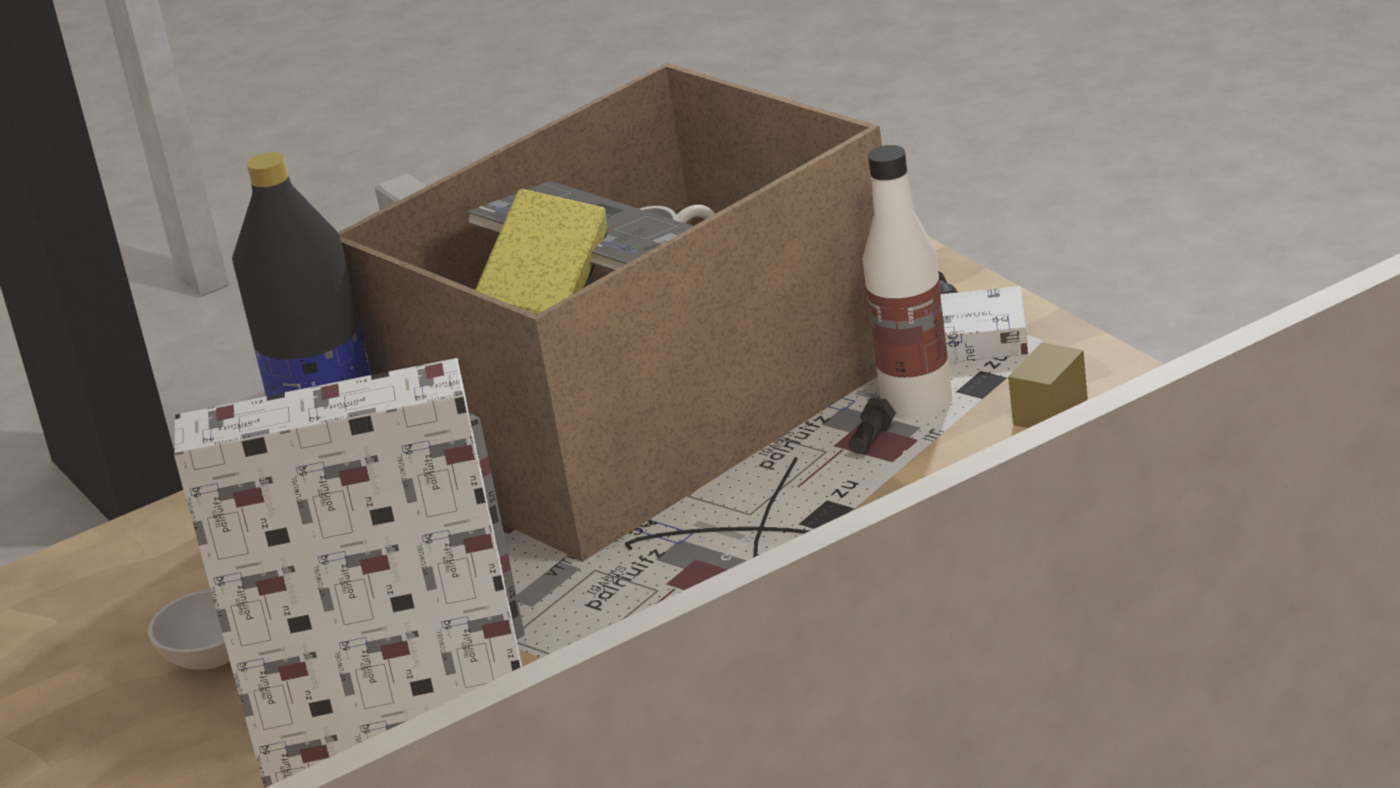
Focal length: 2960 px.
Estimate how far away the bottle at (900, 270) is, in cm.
255.1
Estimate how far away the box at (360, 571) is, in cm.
198.0
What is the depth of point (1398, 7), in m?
4.74
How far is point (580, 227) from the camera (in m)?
2.37
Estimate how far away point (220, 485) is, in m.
1.95
